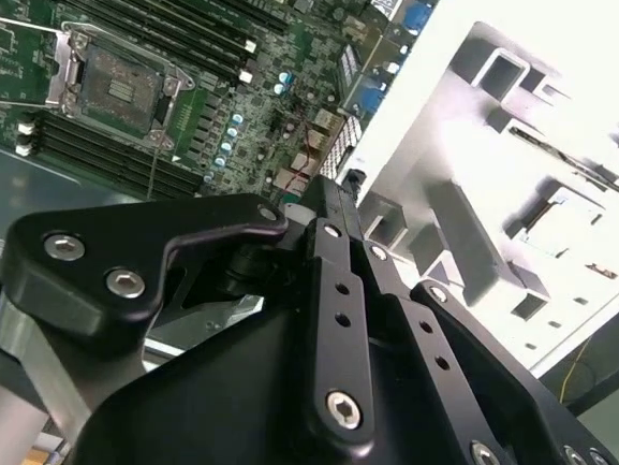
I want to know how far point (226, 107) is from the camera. 13.1 in
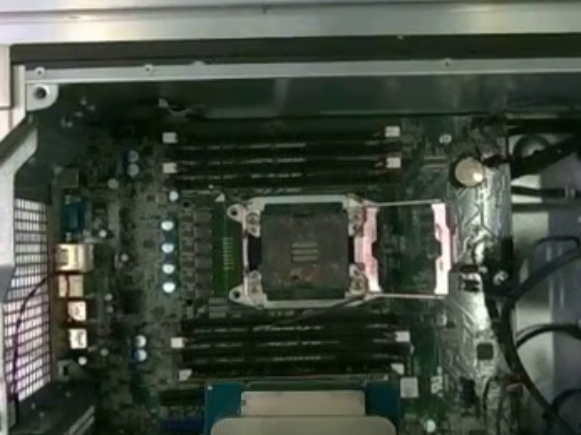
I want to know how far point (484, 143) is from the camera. 18.3 in
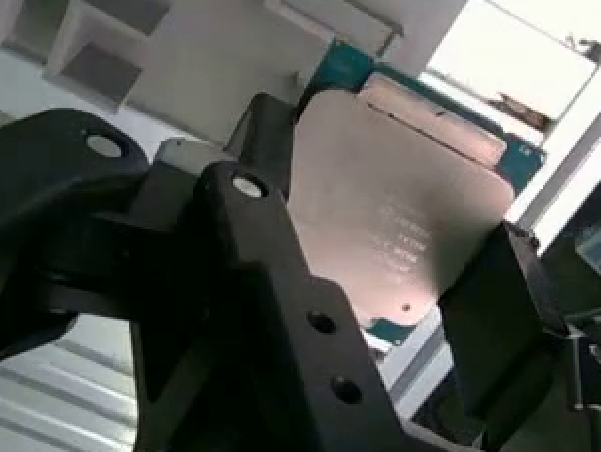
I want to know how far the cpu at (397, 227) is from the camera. 6.0 in
